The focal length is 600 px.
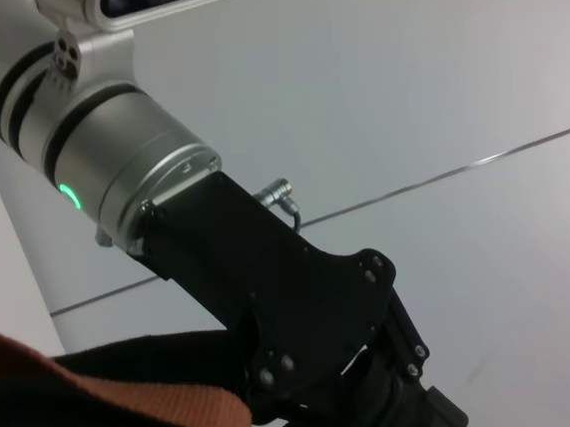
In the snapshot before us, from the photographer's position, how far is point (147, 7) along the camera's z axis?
205mm

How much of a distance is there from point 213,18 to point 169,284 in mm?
292

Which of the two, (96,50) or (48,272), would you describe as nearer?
(96,50)

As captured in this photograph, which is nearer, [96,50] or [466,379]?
[96,50]

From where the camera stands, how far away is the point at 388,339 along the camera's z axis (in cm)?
21.7

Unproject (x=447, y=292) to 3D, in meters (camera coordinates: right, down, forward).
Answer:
(0.186, 0.091, 0.693)

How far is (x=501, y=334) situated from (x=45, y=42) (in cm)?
61.7

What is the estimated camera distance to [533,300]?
0.705 m

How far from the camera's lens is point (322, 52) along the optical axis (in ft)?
2.193

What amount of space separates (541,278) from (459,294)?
98 mm

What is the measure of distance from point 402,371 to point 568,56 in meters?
0.606

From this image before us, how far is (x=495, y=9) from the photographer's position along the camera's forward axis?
68.7cm

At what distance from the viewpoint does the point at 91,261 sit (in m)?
0.651

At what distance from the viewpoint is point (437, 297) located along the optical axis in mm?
692

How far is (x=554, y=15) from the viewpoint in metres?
0.693

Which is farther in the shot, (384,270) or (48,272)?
(48,272)

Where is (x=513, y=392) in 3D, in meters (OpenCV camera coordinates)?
(0.266, 0.209, 0.708)
